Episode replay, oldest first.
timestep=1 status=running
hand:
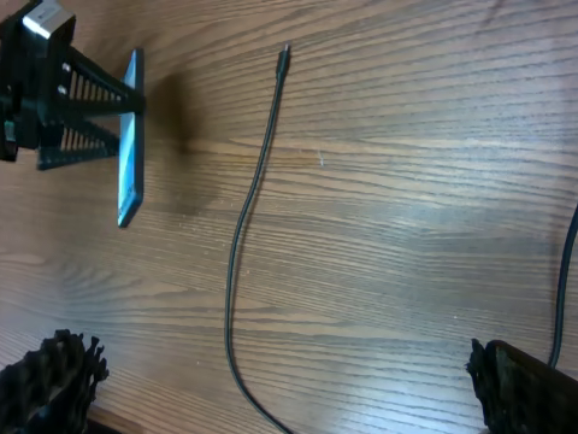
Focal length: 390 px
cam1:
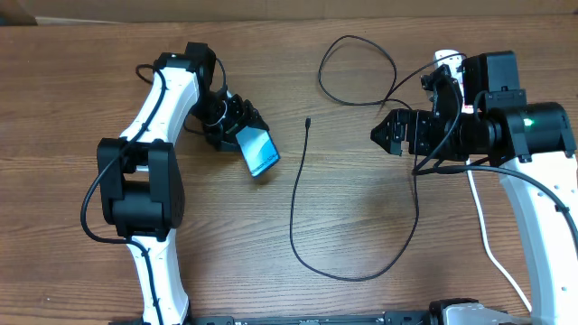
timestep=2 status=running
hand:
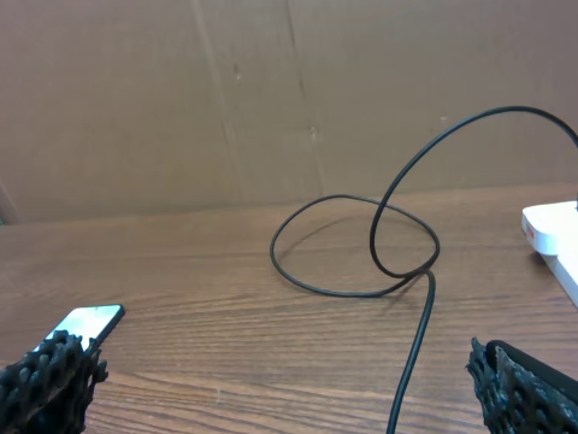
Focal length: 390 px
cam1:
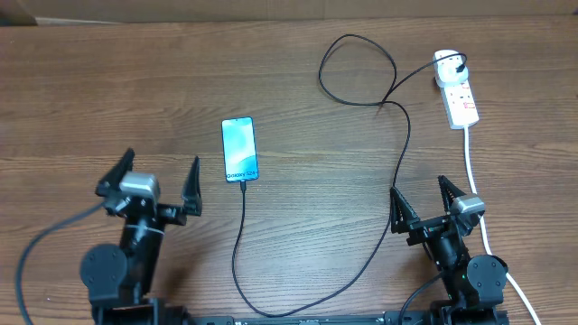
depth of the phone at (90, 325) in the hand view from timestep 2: 44.6 cm.
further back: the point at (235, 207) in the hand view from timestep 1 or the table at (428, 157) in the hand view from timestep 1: The point at (235, 207) in the hand view from timestep 1.
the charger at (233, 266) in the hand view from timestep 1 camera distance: 40.4 cm.
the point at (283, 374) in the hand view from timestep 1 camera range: 38.4 cm.
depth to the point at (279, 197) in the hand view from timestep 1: 37.6 cm.
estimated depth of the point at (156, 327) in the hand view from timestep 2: 43.2 cm.
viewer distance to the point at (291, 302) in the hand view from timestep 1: 37.7 cm.
